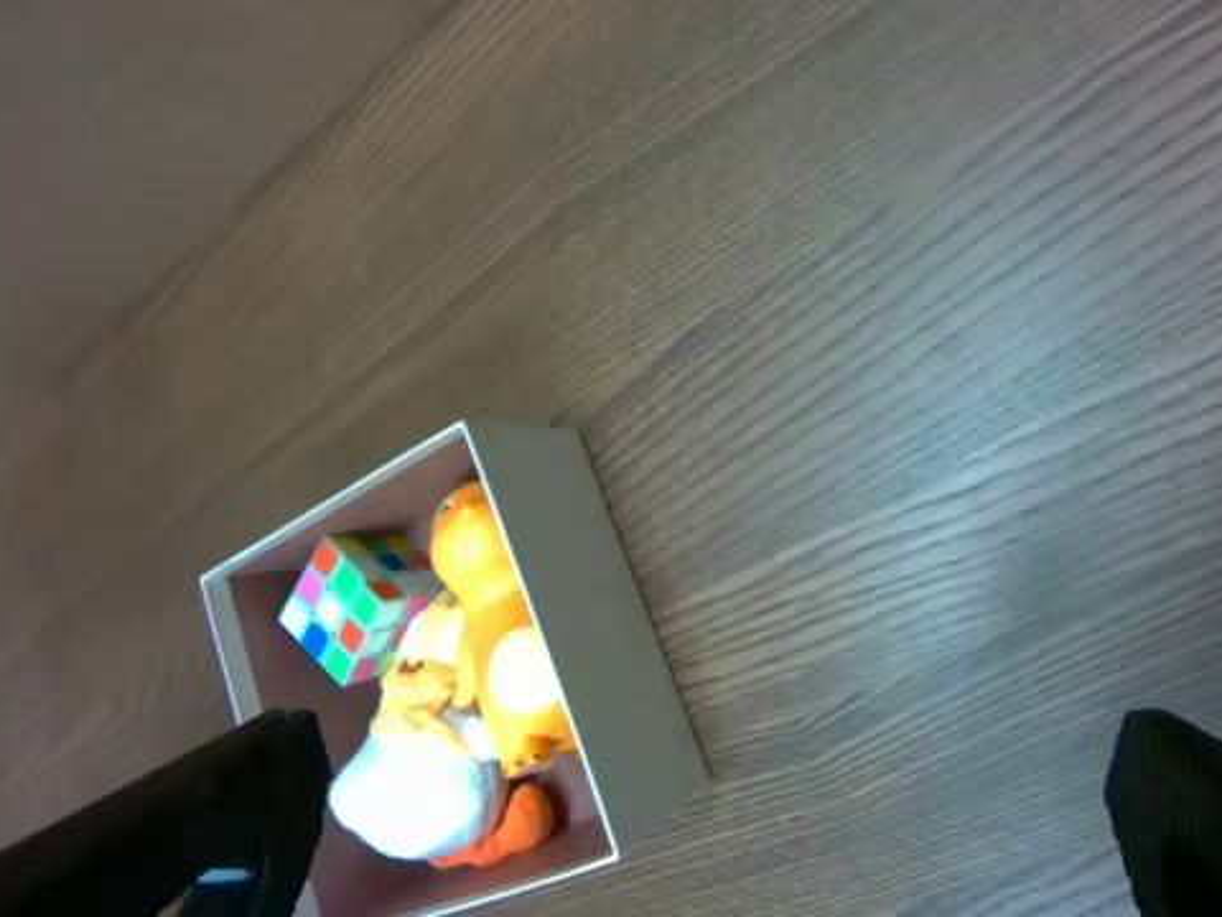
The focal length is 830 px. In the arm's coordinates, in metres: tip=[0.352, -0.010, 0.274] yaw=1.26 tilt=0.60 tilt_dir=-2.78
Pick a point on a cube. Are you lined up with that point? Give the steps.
Cube: at (370, 584)
Where the gripper would land if it went straight down: (967, 554)
Error right in the image ≈ -0.288 m
Error up in the image ≈ -0.024 m
Image right, in the arm's axes = (cos(yaw), sin(yaw)) = (cos(1.26), sin(1.26)) = (0.306, 0.952)
Image up, in the arm's axes = (-sin(yaw), cos(yaw)) = (-0.952, 0.306)
Move = error right × image right + error up × image up = -0.288 × (0.306, 0.952) + (-0.024) × (-0.952, 0.306) = (-0.065, -0.282) m
Target = tip + move = (0.352, -0.010) + (-0.065, -0.282) = (0.287, -0.292) m
Length of the move = √((-0.065)² + (-0.282)²) = 0.289 m
Lined up (within 0.02 m)? 0.289 ≥ 0.02, so no
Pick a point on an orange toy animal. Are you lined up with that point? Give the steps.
Orange toy animal: at (505, 671)
Where the gripper would land if it went straight down: (967, 554)
Error right in the image ≈ -0.190 m
Error up in the image ≈ -0.055 m
Image right, in the arm's axes = (cos(yaw), sin(yaw)) = (cos(1.26), sin(1.26)) = (0.306, 0.952)
Image up, in the arm's axes = (-sin(yaw), cos(yaw)) = (-0.952, 0.306)
Move = error right × image right + error up × image up = -0.190 × (0.306, 0.952) + (-0.055) × (-0.952, 0.306) = (-0.006, -0.198) m
Target = tip + move = (0.352, -0.010) + (-0.006, -0.198) = (0.346, -0.208) m
Length of the move = √((-0.006)² + (-0.198)²) = 0.198 m
Lined up (within 0.02 m)? 0.198 ≥ 0.02, so no
